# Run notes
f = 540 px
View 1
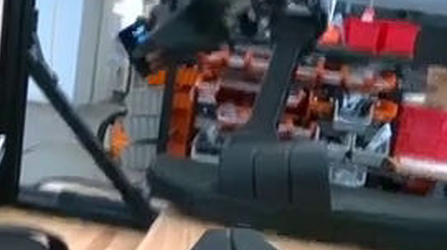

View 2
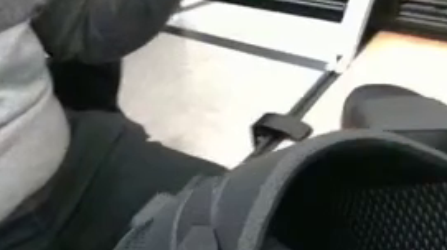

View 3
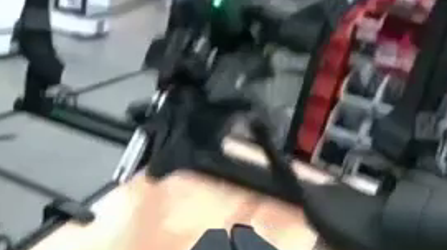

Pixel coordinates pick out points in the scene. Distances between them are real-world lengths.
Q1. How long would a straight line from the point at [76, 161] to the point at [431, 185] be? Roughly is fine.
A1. 2169 millimeters

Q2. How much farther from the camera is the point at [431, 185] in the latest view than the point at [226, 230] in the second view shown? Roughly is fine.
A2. 304 millimeters

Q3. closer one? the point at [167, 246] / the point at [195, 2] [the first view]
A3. the point at [167, 246]

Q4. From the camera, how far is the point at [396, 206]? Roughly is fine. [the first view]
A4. 384 millimeters

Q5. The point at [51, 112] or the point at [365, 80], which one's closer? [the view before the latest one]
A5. the point at [365, 80]

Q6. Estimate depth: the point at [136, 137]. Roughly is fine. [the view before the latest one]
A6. 884 millimeters

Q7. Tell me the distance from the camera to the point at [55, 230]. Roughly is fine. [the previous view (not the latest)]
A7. 752 millimeters

